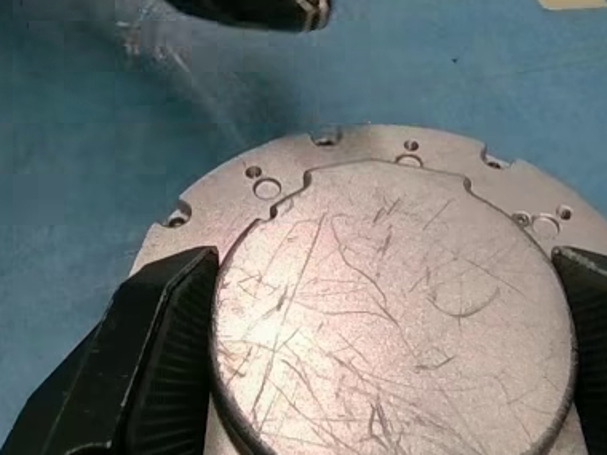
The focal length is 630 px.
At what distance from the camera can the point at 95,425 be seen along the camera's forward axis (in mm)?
62

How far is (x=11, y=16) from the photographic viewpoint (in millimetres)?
192

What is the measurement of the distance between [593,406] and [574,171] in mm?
98

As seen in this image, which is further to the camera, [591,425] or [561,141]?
[561,141]

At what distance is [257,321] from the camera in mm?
90

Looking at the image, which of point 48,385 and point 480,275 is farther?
point 480,275

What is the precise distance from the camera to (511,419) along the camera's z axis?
0.08 m

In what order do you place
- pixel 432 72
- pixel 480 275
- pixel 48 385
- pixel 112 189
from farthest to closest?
1. pixel 432 72
2. pixel 112 189
3. pixel 480 275
4. pixel 48 385

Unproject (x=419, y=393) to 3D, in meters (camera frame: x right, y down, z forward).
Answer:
(0.015, 0.022, 0.083)

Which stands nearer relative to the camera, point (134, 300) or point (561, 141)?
point (134, 300)

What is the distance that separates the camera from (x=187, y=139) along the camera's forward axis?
0.555ft

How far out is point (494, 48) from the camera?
0.638 ft

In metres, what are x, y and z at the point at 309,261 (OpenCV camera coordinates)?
(0.001, 0.005, 0.096)

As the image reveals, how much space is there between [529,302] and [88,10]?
165 millimetres

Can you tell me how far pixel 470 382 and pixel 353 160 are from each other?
4.9 centimetres

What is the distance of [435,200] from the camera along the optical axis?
103 mm

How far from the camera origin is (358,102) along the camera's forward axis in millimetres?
179

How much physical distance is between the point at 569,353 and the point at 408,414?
0.97 inches

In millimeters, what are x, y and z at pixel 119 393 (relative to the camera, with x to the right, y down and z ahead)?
(-19, 17, 66)

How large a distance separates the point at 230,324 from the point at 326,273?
1.6 centimetres

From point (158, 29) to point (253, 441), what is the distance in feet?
0.48

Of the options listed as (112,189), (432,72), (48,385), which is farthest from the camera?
(432,72)

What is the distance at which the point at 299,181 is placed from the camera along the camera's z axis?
0.372ft
